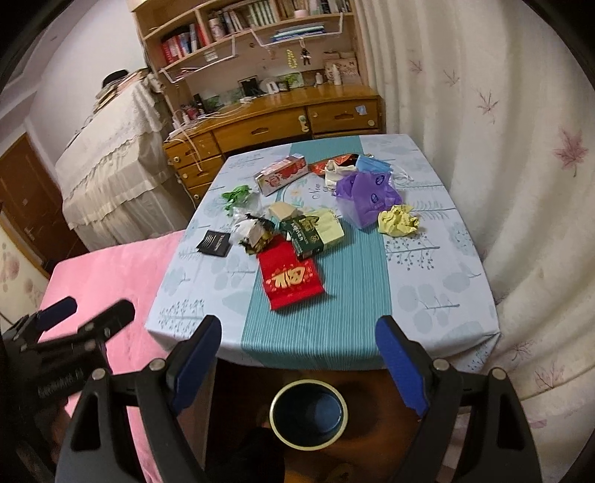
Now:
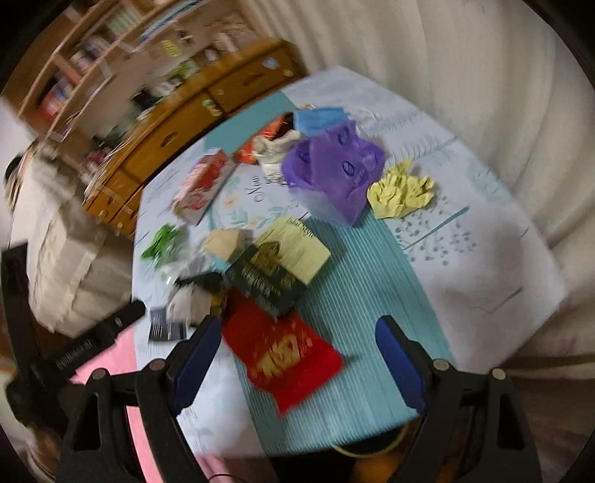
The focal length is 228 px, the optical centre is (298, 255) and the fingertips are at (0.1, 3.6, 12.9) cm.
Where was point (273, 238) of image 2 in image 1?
[316, 215]
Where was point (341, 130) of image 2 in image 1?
[379, 175]
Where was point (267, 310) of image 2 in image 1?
[296, 248]
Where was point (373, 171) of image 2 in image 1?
[389, 206]
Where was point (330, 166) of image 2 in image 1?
[364, 192]
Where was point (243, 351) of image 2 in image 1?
[267, 269]
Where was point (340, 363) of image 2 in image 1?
[322, 294]
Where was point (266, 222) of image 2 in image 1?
[314, 210]
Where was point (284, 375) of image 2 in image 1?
[286, 288]
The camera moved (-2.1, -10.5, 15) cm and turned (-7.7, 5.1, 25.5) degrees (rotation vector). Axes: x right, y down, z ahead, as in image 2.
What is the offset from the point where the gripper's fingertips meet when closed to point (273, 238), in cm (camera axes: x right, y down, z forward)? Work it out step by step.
Match in image 1: (316, 215)
Lens distortion: small
Corrected for the turn = (316, 215) rotated by (7.7, -5.1, -25.5) degrees = (270, 184)
Disparity in y = 184 - 238 = -54 px
Pixels from centre = 184 - 255 = -71 px
Depth = (focal length × move down - pixels from centre × move ahead) / disparity = (228 × (-10.5) - (-71) × 15) / (-54) = (-2394 - (-1065)) / (-54) = -1329 / (-54) = 24.6 cm
Right of the camera = (x - centre x) × depth / focal length = (273 - 298) × 24.6 / 228 = -2.7 cm
Down from the camera = (y - centre y) × depth / focal length = (238 - 255) × 24.6 / 228 = -1.8 cm
From the fingertips = (right, down, depth) - fingertips = (-2.7, -1.8, 24.6) - (0.1, 3.6, 12.9) = (-2.8, -5.4, 11.7) cm
Between the fingers? no
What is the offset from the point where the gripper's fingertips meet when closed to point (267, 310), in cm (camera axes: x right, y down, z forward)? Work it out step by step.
Match in image 1: (296, 248)
Lens distortion: small
Corrected for the turn = (296, 248) rotated by (7.7, -5.1, -25.5) degrees = (266, 224)
Disparity in y = 224 - 310 = -86 px
Pixels from centre = 224 - 255 = -31 px
Depth = (focal length × move down - pixels from centre × move ahead) / disparity = (228 × (-10.5) - (-31) × 15) / (-86) = (-2394 - (-465)) / (-86) = -1929 / (-86) = 22.4 cm
Right of the camera = (x - centre x) × depth / focal length = (267 - 298) × 22.4 / 228 = -3.0 cm
Down from the camera = (y - centre y) × depth / focal length = (310 - 255) × 22.4 / 228 = 5.4 cm
From the fingertips = (right, down, depth) - fingertips = (-3.0, 5.4, 22.4) - (0.1, 3.6, 12.9) = (-3.1, 1.8, 9.5) cm
Between the fingers? no
